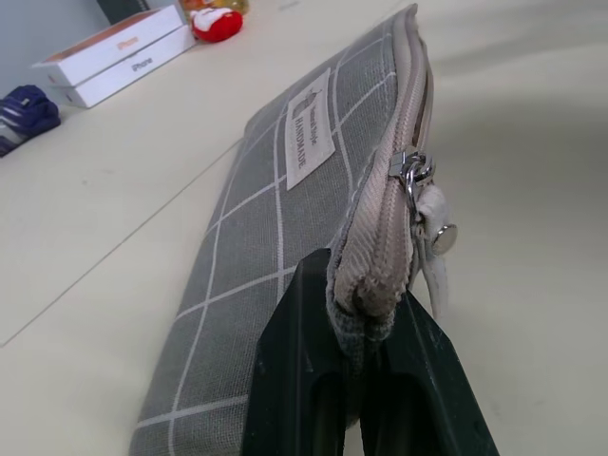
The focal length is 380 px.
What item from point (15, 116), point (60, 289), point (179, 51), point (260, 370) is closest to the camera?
point (260, 370)

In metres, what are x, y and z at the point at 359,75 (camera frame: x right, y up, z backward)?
(0.021, 0.060, -0.144)

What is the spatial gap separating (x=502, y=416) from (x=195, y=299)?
113mm

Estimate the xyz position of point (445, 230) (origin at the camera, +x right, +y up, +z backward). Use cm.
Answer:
(3.0, 0.0, -8.1)

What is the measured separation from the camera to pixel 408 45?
5.26 inches

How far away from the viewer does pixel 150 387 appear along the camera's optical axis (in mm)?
140

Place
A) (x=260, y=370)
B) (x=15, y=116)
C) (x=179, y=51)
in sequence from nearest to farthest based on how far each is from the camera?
(x=260, y=370), (x=15, y=116), (x=179, y=51)

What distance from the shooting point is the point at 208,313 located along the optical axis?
0.451 feet

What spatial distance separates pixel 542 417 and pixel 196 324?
112 millimetres

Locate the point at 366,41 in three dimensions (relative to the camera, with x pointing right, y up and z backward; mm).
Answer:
(26, 80, -157)

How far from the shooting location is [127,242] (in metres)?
0.228

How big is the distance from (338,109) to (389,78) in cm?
2.3

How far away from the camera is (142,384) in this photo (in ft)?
0.471

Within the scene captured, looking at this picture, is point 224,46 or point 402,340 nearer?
point 402,340

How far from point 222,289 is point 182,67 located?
1.410 ft

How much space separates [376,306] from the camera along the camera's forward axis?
0.062 meters

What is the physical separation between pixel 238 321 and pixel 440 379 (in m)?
0.076

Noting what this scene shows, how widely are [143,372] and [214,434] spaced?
0.194 feet

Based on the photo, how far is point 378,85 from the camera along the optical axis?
5.07 inches

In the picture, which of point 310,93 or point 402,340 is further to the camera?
point 310,93

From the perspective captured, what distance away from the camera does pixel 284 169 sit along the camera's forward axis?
0.498 feet

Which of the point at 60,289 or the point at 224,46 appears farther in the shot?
the point at 224,46

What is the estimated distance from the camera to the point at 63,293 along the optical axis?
0.690ft
